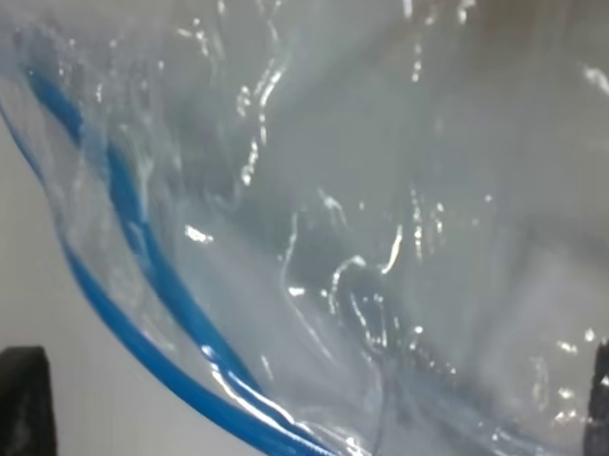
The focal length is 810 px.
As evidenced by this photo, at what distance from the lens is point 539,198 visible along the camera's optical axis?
161 millimetres

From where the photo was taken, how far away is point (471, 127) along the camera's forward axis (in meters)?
0.171

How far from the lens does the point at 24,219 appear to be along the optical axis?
343mm

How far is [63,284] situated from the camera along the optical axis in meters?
0.317

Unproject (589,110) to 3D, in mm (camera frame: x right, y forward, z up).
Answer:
(53, 152, 22)

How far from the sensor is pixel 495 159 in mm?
168

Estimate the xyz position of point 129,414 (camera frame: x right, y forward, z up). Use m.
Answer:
(-0.060, 0.280, -0.064)

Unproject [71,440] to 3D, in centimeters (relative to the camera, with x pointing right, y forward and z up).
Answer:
(-8.9, 31.4, -8.1)

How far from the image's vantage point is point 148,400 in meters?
0.271

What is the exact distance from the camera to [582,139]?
15.4 cm

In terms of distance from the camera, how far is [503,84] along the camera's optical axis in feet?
0.546

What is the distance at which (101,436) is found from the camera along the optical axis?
296mm
